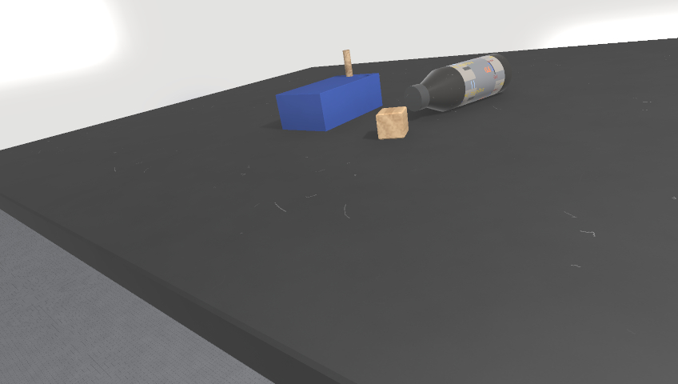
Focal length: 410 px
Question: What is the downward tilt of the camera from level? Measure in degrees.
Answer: 22

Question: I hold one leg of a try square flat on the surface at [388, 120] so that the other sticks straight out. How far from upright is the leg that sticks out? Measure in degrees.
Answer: 90

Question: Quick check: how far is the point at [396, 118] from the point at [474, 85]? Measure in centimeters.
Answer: 14

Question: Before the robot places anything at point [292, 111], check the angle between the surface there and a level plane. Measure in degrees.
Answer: 90

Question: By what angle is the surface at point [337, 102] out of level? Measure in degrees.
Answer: 90

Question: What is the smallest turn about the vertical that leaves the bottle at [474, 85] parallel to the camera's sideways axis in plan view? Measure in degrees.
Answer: 35

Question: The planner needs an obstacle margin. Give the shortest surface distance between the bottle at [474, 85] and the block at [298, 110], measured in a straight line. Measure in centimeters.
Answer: 8

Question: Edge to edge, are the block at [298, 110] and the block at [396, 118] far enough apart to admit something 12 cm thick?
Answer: No.

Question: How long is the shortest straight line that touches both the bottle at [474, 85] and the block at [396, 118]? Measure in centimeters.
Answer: 4

